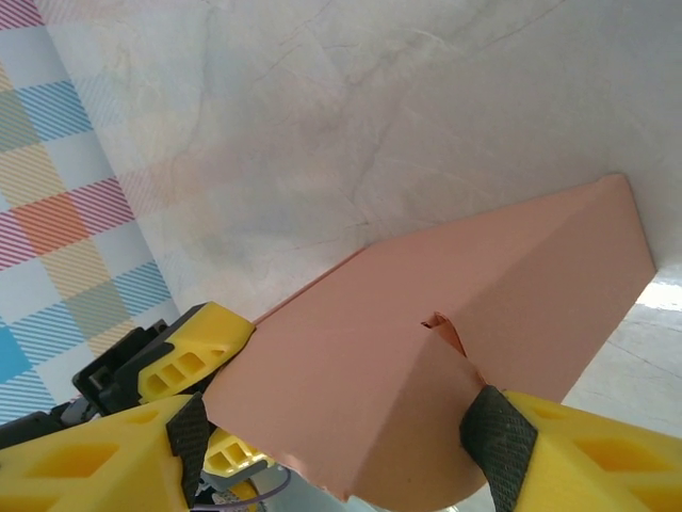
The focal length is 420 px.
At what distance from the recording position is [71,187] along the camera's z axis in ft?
2.415

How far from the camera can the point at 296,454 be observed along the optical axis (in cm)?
9.2

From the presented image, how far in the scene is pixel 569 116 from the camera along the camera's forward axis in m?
0.149

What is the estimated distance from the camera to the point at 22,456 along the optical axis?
65 mm

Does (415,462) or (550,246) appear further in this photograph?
(550,246)

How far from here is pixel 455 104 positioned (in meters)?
0.181

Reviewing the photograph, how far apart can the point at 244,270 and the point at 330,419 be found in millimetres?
375

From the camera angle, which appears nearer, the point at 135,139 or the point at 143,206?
the point at 135,139

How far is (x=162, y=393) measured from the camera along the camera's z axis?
0.685 ft

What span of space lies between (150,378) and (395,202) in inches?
6.22

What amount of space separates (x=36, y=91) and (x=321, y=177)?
26.87 inches

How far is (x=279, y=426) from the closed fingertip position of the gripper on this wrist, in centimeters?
2.5

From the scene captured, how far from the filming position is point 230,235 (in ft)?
1.453

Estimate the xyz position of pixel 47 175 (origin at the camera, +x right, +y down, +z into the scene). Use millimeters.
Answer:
(-497, -141, 713)

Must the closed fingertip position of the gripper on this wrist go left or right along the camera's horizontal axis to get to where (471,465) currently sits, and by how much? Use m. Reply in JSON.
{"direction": "right", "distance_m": 0.029}

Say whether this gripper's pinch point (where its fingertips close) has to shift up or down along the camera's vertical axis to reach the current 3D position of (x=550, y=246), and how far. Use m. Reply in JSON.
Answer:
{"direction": "up", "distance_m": 0.038}

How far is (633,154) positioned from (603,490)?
0.413ft

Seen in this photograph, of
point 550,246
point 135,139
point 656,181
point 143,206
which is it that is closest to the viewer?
point 550,246

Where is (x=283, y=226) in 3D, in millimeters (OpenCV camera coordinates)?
(-43, -25, 346)

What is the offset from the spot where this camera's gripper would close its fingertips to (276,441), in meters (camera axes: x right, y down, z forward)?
(-0.016, 0.011, 0.012)

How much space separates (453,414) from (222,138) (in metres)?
0.326

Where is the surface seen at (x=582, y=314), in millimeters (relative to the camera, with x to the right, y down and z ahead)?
(72, 17, 121)

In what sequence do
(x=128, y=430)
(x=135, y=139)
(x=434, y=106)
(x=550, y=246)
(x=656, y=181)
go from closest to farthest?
(x=128, y=430)
(x=550, y=246)
(x=656, y=181)
(x=434, y=106)
(x=135, y=139)

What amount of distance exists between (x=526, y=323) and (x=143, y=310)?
0.844 m

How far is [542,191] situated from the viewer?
0.169 metres

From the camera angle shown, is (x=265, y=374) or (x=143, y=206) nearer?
(x=265, y=374)

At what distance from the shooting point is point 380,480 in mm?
81
